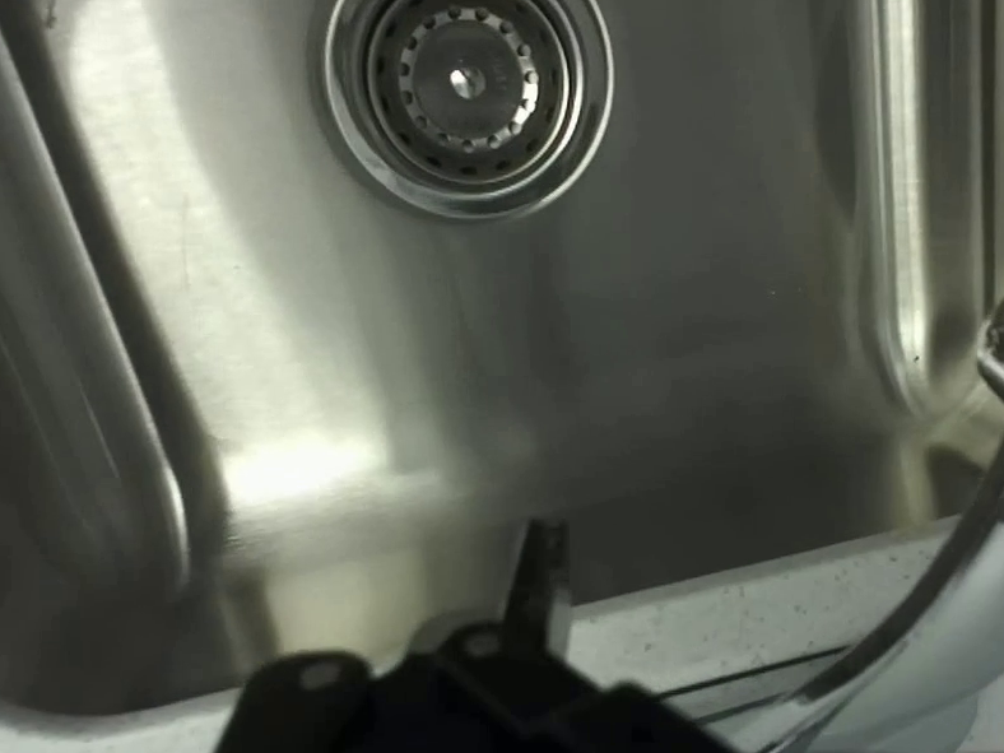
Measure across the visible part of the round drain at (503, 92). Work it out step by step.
Physical span: about 12.1 cm
Edges: (325, 92), (610, 92)
Span in the image = 610 - 325 = 285 px
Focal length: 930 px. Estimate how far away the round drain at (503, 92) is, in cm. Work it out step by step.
Distance from the camera = focal length * physical span / span in the image = 930 * 12.1 / 285 = 39.5 cm
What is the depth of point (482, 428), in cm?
43.9
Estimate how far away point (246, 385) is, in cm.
41.1
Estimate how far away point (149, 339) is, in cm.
39.2
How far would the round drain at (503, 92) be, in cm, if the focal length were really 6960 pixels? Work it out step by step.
Distance from the camera = focal length * physical span / span in the image = 6960 * 12.1 / 285 = 295.5 cm
